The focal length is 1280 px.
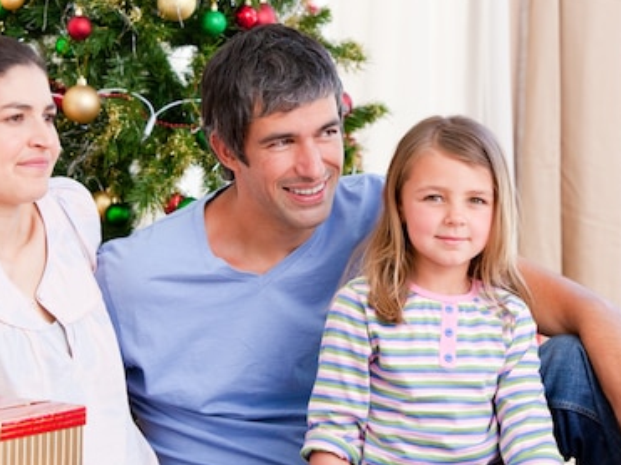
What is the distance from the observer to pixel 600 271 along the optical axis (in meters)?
3.73

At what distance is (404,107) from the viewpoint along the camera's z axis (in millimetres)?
3944

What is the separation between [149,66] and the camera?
8.76 ft

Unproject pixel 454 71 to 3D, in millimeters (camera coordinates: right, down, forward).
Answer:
(444, -499, 3952)

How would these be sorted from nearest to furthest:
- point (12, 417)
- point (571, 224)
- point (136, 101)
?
point (12, 417) < point (136, 101) < point (571, 224)

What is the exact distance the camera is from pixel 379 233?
2017mm

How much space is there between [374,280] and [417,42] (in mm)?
2110

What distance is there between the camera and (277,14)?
9.38 ft

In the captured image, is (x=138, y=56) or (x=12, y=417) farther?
(x=138, y=56)

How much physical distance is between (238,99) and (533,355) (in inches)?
24.5

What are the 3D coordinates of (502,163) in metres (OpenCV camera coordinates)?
(0.29, -0.11, 1.96)

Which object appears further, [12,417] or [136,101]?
[136,101]

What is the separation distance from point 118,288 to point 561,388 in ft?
2.45

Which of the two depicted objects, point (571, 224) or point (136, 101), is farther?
point (571, 224)

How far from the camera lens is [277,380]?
2161 millimetres

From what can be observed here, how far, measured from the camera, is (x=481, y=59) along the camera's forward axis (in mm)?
3933

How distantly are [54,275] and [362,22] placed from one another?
7.33 ft

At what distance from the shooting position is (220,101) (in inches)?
83.3

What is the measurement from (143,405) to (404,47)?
202 cm

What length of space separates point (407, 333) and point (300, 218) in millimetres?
287

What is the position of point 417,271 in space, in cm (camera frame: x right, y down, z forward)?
(17, 6, 198)

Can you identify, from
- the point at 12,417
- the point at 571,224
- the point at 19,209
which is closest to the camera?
the point at 12,417

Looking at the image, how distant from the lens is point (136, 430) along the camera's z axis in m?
2.02
